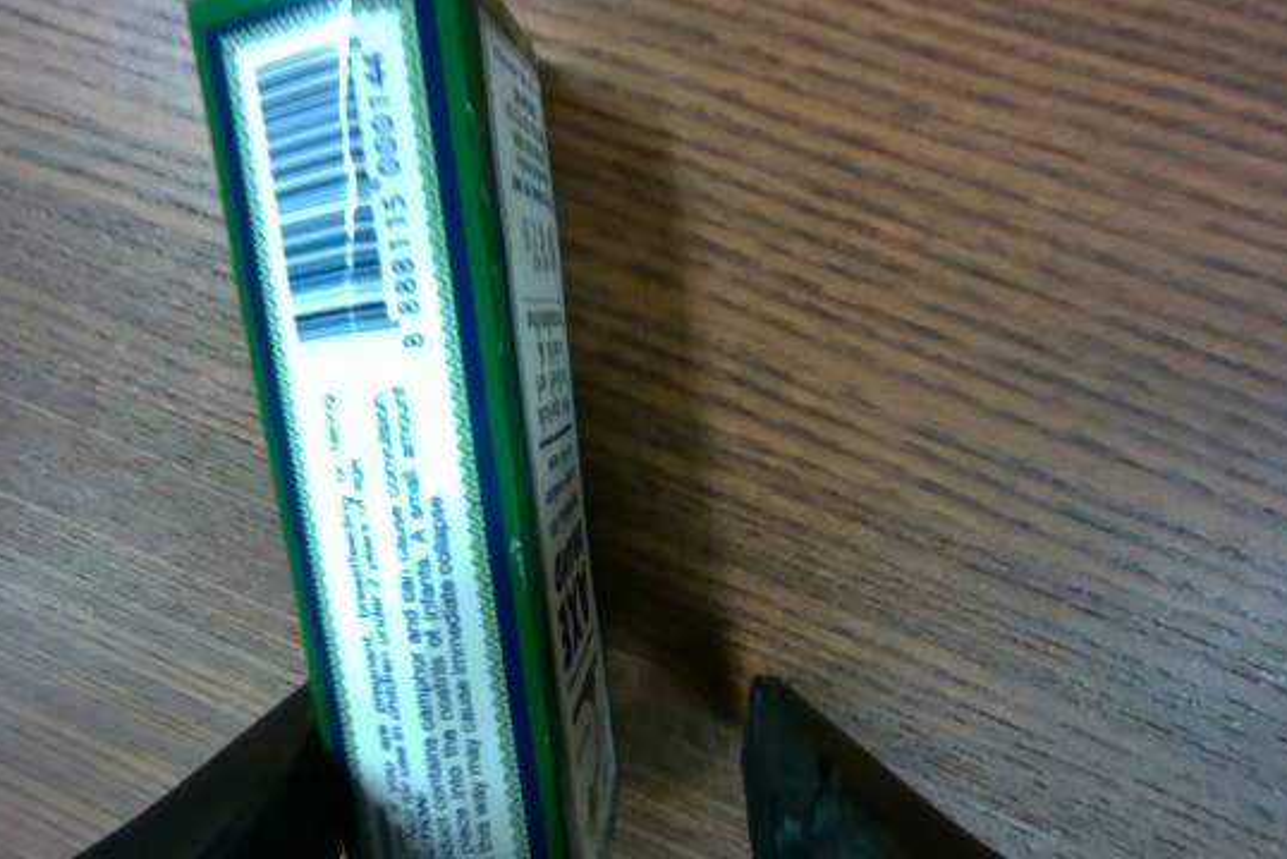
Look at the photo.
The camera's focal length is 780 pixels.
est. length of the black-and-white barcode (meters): 0.02
